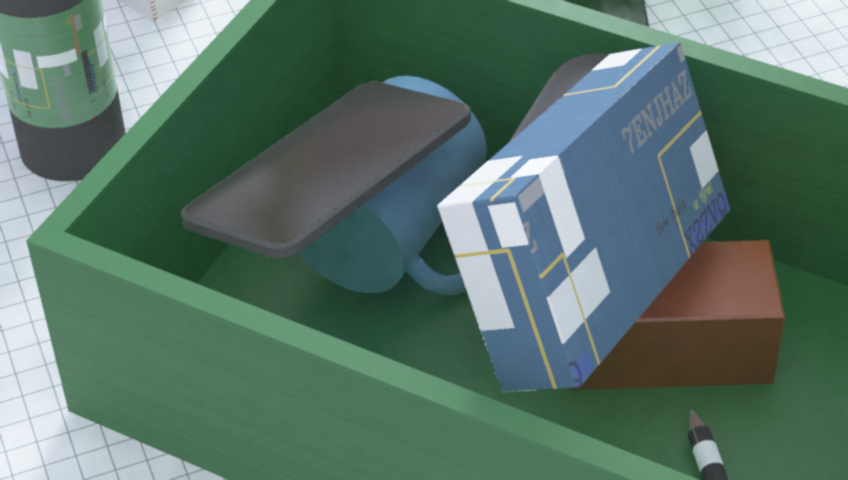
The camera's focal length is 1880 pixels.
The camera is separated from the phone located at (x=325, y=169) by 885 millimeters.
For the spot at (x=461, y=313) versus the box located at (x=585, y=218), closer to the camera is the box located at (x=585, y=218).
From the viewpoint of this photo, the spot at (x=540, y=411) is 913 millimeters away.
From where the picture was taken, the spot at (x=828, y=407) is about 911 millimeters away.
